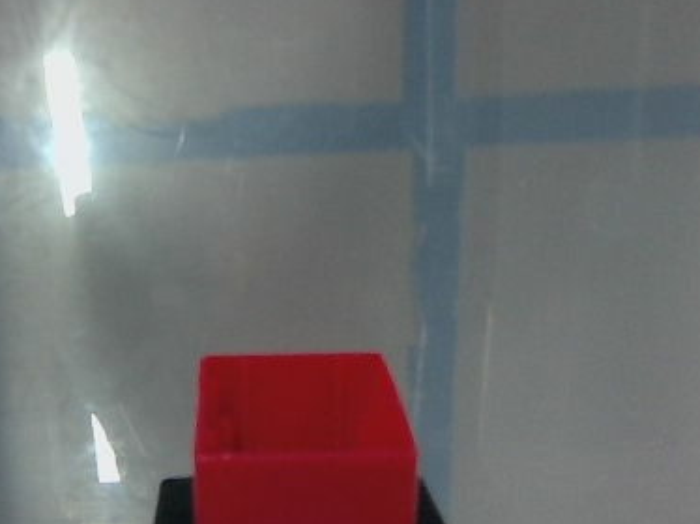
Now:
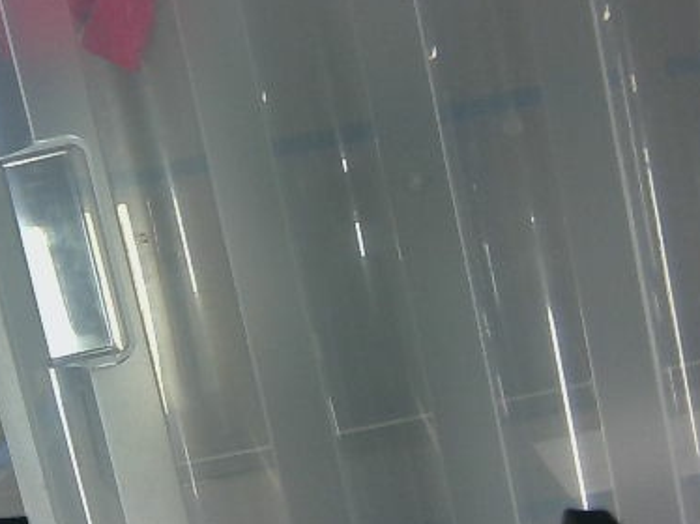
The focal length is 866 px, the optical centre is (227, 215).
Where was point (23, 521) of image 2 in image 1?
on the gripper
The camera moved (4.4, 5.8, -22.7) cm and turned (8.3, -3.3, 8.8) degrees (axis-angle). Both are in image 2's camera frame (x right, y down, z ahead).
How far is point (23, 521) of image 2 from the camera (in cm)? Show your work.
Same point in image 1: it moves with the camera, so can't triangulate
Estimated depth ≈ 14.5 cm
